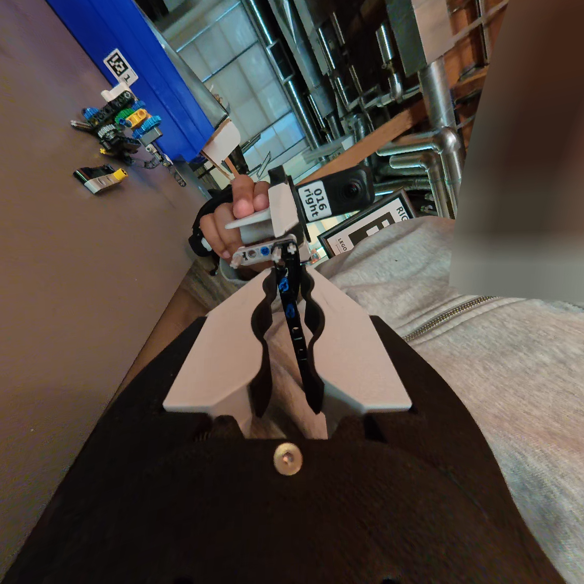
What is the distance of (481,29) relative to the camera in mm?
2241

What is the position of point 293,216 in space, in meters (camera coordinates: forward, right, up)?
(0.162, 0.001, 0.050)

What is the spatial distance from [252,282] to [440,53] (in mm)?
3048

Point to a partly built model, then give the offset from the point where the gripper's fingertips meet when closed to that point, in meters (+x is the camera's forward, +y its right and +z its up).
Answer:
(119, 122), offset (0.070, -0.157, 0.139)

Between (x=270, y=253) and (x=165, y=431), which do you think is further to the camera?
(x=270, y=253)

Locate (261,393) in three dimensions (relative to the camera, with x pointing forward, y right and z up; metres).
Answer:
(0.072, -0.009, -0.030)

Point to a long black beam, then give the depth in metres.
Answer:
(295, 328), 0.147 metres

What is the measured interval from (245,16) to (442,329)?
286.74 inches

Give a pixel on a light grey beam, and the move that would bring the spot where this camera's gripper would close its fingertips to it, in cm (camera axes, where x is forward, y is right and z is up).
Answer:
(258, 253), offset (-1.1, -2.0, 0.8)

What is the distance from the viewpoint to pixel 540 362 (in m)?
0.154

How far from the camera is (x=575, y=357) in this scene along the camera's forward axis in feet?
0.489

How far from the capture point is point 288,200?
6.76 inches

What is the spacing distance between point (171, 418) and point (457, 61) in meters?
3.804

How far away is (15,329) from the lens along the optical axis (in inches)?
3.59

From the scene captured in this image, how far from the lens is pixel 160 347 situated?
0.517 feet

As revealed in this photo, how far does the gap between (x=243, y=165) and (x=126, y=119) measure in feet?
5.156

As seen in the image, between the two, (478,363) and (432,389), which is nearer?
(432,389)

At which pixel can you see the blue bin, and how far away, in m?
(151, 78), 0.394 m

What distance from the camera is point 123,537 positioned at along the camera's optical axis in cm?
4.0

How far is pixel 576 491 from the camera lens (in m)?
0.111

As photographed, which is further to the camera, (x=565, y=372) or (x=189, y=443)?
(x=565, y=372)
